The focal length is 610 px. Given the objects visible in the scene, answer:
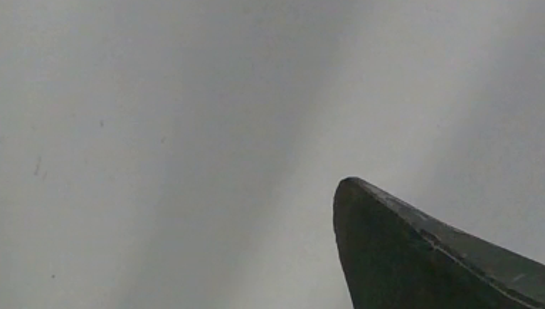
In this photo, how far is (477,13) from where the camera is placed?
0.933ft

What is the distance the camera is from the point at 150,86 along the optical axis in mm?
281

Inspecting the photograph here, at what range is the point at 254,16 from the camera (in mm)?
277

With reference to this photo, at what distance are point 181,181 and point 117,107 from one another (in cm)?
4.6

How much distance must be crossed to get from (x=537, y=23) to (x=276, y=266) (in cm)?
15.8

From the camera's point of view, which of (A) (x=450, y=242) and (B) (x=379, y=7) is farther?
(B) (x=379, y=7)

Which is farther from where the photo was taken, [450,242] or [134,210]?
[134,210]

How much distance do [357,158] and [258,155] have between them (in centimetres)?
4.5

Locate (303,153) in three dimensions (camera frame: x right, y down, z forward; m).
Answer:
(0.013, -0.001, 0.291)

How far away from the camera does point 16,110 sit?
278 mm

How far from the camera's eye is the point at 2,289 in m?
0.294

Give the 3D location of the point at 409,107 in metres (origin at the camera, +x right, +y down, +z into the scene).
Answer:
(0.059, -0.022, 0.290)

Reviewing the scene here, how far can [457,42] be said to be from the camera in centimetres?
28.6

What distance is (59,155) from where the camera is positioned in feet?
0.931

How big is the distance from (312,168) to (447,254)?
0.192 meters

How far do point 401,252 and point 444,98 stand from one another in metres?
0.190

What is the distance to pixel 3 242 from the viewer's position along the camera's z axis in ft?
0.951

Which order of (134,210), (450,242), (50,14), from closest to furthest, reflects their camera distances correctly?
1. (450,242)
2. (50,14)
3. (134,210)

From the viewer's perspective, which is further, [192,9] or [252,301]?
[252,301]

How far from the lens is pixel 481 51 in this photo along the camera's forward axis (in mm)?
288

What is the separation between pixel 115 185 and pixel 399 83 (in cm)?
13.9

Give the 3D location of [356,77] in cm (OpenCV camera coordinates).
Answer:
(3.6, -3.5, 28.6)

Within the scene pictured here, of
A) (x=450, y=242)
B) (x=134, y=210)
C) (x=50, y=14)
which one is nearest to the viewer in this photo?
(x=450, y=242)
